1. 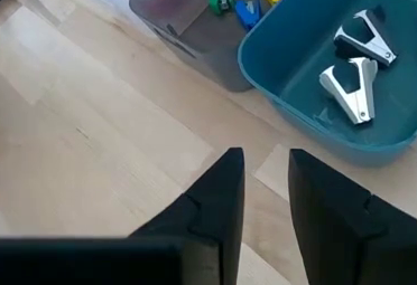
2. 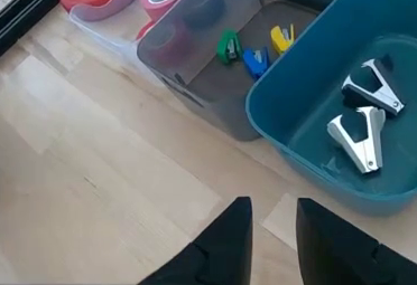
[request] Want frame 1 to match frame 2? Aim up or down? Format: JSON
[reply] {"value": "up"}
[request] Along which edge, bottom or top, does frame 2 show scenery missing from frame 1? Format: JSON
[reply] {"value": "top"}
